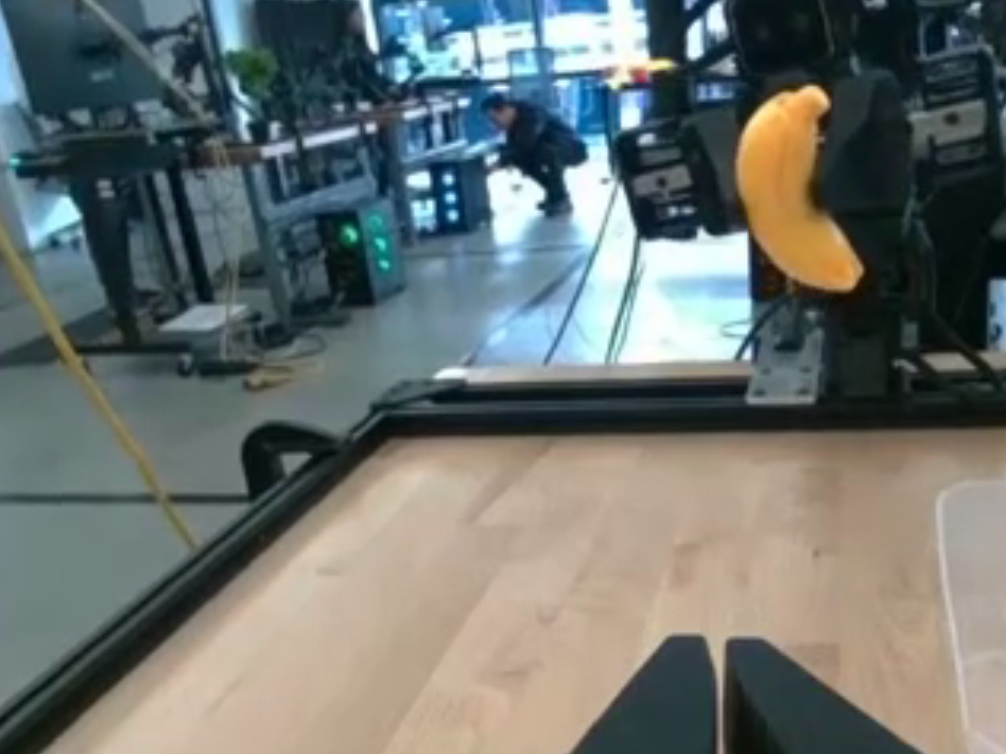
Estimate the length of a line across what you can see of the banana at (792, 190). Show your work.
Physical size: about 8.0 cm
Opposite edges: (774, 96), (810, 283)
Size in pixels = sqrt((810 - 774)^2 + (283 - 96)^2) = 190 px
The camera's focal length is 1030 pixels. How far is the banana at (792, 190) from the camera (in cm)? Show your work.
Distance = focal length * physical size / size in pixels = 1030 * 8.0 / 190 = 43.4 cm
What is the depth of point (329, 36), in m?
4.720
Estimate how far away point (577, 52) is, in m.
4.919
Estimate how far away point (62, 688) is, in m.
0.481
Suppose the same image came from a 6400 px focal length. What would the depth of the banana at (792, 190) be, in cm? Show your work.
Distance = focal length * physical size / size in pixels = 6400 * 8.0 / 190 = 269.5 cm
